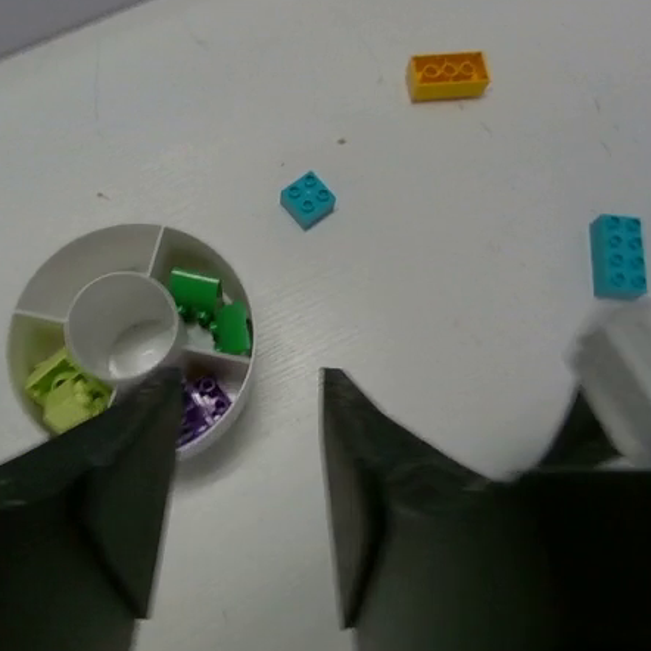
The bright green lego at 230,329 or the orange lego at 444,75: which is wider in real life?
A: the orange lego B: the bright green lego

A

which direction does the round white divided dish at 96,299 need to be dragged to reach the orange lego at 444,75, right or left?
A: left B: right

B

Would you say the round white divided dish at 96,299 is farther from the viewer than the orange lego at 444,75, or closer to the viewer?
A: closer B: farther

A

